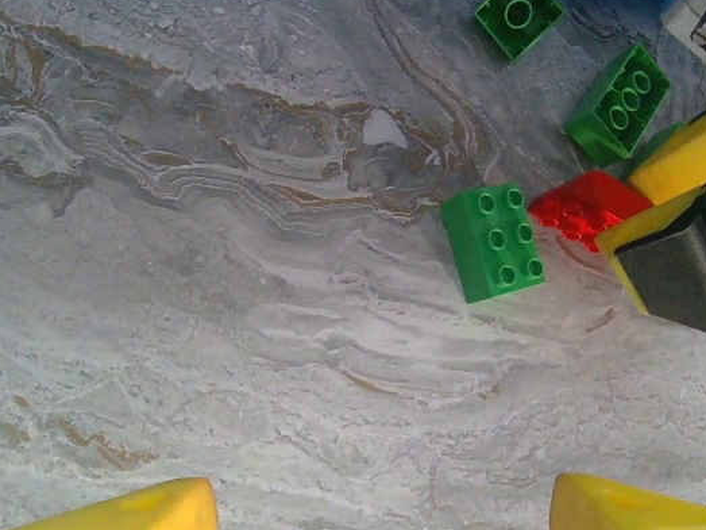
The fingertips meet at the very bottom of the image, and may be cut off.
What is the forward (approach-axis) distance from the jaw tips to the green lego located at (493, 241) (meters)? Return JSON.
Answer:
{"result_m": 0.152}
